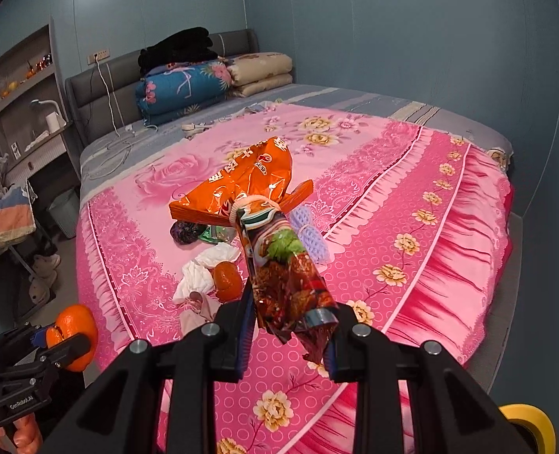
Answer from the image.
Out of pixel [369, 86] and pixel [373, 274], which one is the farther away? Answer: pixel [369, 86]
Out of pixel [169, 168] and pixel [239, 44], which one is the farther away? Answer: pixel [239, 44]
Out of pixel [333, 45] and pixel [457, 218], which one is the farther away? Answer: pixel [333, 45]
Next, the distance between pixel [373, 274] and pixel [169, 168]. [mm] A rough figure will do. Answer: 722
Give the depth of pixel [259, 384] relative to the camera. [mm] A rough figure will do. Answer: 254
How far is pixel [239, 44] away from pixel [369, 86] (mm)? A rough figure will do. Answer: 1365
